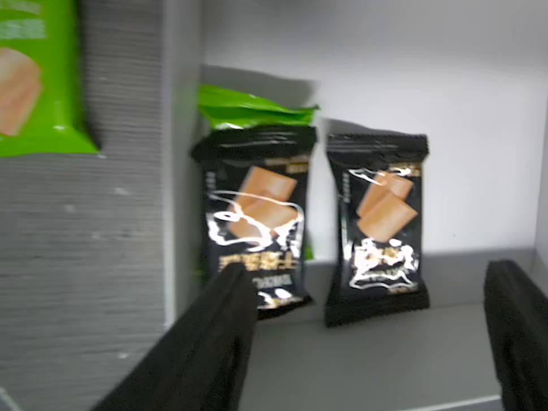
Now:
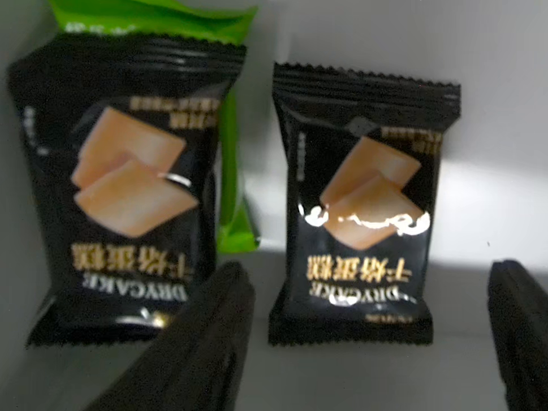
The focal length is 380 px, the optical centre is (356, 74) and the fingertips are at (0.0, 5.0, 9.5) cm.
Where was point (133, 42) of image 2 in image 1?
[255, 130]
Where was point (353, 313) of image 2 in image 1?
[381, 290]
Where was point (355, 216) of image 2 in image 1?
[378, 221]
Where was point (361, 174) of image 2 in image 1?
[380, 193]
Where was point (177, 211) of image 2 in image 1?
[287, 225]
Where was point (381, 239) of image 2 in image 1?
[395, 233]
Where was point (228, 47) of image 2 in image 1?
[308, 127]
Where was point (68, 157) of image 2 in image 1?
[228, 198]
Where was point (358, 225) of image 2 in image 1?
[380, 227]
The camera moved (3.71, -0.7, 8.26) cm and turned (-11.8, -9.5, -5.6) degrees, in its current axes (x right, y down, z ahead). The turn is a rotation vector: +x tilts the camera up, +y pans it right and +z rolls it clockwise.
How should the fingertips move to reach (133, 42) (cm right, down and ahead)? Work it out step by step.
In image 1: (255, 130)
Lens distortion: small
Corrected for the turn = (255, 130) rotated by (11.8, 9.5, 5.6) degrees = (320, 44)
Shift in x = 320 − 133 = 187 px
Pixels from centre = 320 − 356 = -36 px
Depth = (focal length × move right − pixels from centre × move ahead) / shift = (380 × 3.71 − (-36) × 8.26) / 187 = (1409.8 − (-297.36)) / 187 = 1707.16 / 187 = 9.1 cm
Right of the camera = (x − centre x) × depth / focal length = (133 − 356) × 9.1 / 380 = -5.3 cm
Down from the camera = (y − centre y) × depth / focal length = (42 − 74) × 9.1 / 380 = -0.8 cm
Offset = (right, down, depth) − fingertips = (-5.3, -0.8, 9.1) − (0.0, 5.0, 9.5) = (-5.3, -5.8, -0.4) cm
Would closing now pinch that exact spot? no
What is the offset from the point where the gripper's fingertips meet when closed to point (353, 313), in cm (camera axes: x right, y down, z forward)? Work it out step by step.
In image 1: (381, 290)
Lens distortion: small
Corrected for the turn = (381, 290) rotated by (11.8, 9.5, 5.6) degrees = (424, 203)
Shift in y = 203 − 313 = -110 px
Pixels from centre = 203 − 74 = 129 px
Depth = (focal length × move down − pixels from centre × move ahead) / shift = (380 × (-0.7) − 129 × 8.26) / (-110) = (-266 − 1065.54) / (-110) = -1331.54 / (-110) = 12.1 cm
Right of the camera ≈ -0.1 cm
Down from the camera ≈ 7.1 cm
Offset = (right, down, depth) − fingertips = (-0.1, 7.1, 12.1) − (0.0, 5.0, 9.5) = (-0.1, 2.1, 2.6) cm
Would closing now pinch that exact spot? no
